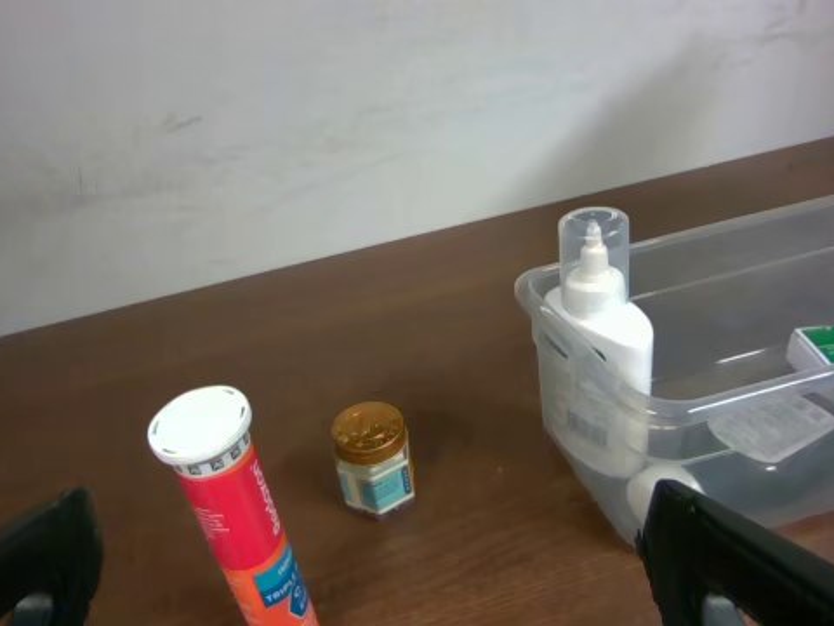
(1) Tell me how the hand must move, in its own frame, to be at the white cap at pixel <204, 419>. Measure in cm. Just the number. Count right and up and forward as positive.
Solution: [-5.5, -3.9, 7.8]
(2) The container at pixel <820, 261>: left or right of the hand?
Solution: right
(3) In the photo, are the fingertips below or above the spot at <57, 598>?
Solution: above
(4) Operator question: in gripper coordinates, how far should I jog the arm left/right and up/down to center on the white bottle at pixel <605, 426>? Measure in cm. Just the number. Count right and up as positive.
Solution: [10.9, -9.3]
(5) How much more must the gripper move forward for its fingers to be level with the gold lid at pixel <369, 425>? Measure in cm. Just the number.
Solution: 17.0
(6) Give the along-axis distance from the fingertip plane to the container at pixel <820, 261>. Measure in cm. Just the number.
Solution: 25.9
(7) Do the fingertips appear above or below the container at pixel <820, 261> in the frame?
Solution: below
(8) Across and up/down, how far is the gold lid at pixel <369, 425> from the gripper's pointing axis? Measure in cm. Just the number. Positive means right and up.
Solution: [-0.4, -11.1]
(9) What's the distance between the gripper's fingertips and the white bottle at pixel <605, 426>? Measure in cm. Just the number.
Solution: 20.5
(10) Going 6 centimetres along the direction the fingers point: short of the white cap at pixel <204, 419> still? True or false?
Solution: true
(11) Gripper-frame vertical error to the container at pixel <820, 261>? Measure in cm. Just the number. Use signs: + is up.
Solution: -5.3
